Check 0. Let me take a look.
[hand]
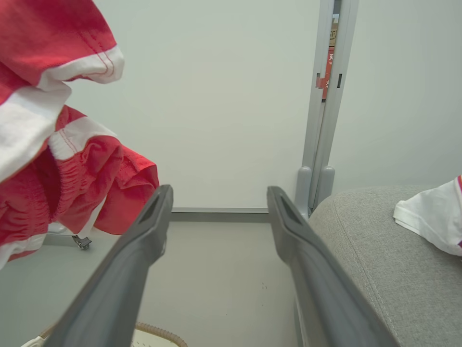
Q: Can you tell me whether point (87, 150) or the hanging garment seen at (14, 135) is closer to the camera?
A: the hanging garment seen at (14, 135)
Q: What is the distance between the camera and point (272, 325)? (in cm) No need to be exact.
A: 55 cm
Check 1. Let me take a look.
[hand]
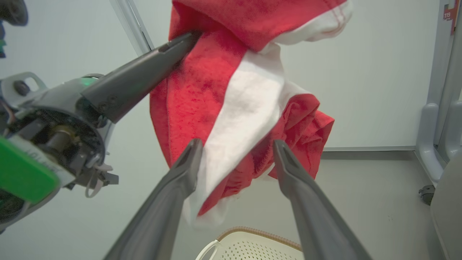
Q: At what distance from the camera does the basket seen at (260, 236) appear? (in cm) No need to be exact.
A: 43 cm
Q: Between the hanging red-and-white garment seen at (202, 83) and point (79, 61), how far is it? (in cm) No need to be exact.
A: 65 cm
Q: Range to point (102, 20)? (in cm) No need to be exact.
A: 59 cm
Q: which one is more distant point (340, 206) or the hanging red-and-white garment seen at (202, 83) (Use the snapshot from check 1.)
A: point (340, 206)
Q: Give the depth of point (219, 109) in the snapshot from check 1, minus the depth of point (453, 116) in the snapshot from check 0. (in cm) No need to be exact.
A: -54 cm
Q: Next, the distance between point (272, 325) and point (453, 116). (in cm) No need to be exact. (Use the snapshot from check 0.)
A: 72 cm
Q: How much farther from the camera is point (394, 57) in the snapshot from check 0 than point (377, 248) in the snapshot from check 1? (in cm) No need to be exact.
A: 16 cm
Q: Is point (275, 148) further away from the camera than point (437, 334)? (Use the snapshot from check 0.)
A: yes
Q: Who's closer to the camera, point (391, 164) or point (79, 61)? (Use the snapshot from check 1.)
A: point (79, 61)
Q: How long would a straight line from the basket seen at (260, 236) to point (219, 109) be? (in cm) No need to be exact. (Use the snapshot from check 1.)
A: 43 cm
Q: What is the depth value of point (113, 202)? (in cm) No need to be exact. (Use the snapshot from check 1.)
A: 61 cm
